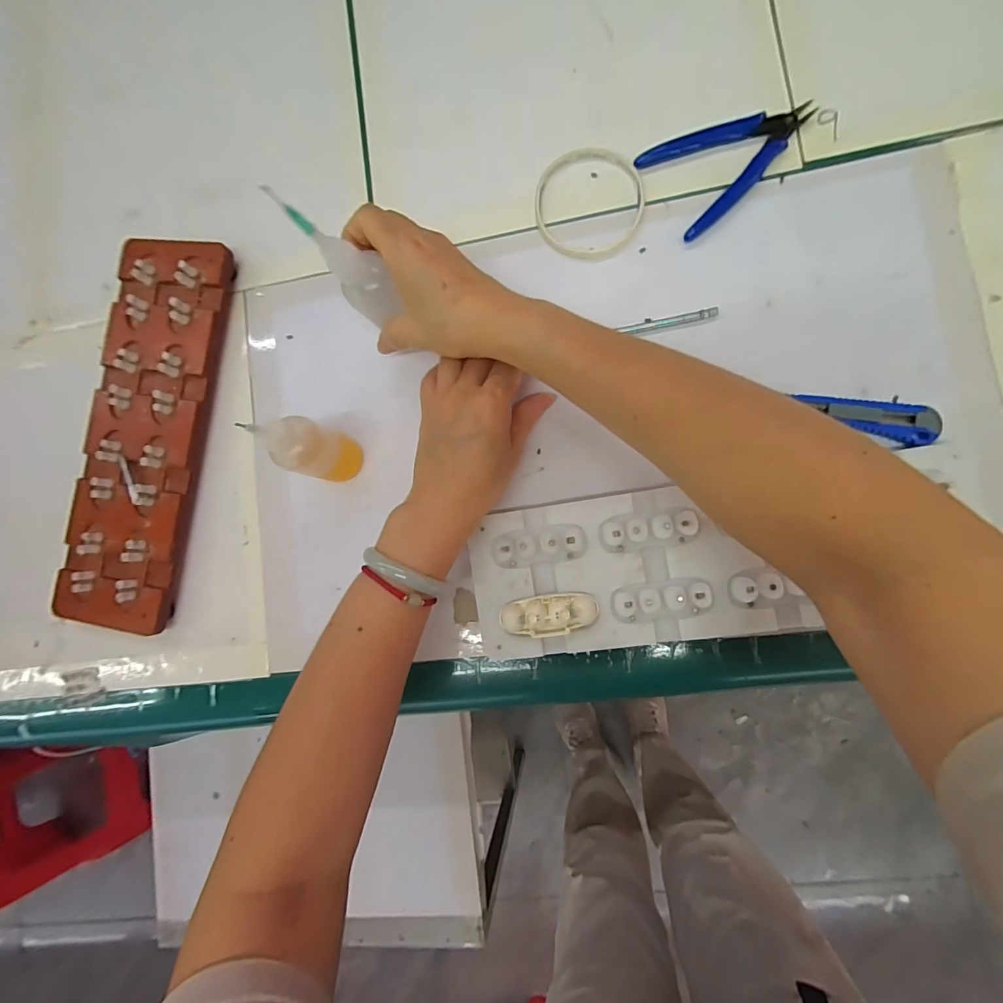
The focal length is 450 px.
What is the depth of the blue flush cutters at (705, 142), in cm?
32.0
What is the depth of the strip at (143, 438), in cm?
36.4
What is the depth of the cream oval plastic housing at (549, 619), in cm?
29.4
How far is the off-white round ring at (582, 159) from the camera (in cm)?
33.3
